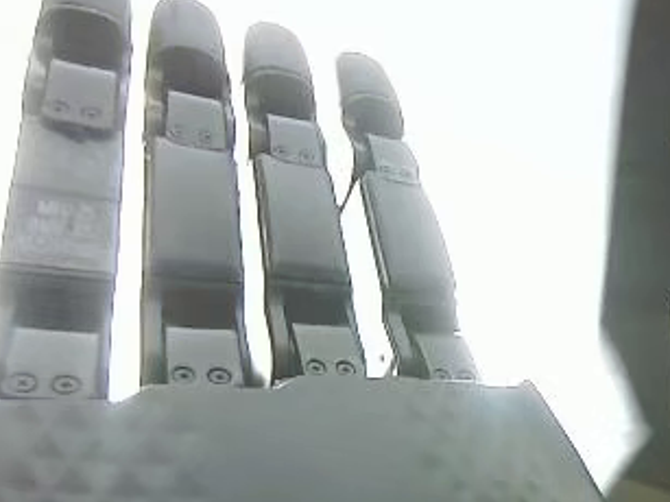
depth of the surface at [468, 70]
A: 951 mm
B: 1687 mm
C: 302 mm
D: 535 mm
D: 535 mm

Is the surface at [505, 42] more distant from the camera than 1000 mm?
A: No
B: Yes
A: No

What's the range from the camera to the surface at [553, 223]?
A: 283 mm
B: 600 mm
B: 600 mm

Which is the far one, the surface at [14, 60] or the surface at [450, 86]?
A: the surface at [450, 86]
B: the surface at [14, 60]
A: the surface at [450, 86]

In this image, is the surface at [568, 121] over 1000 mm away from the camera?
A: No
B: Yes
A: No

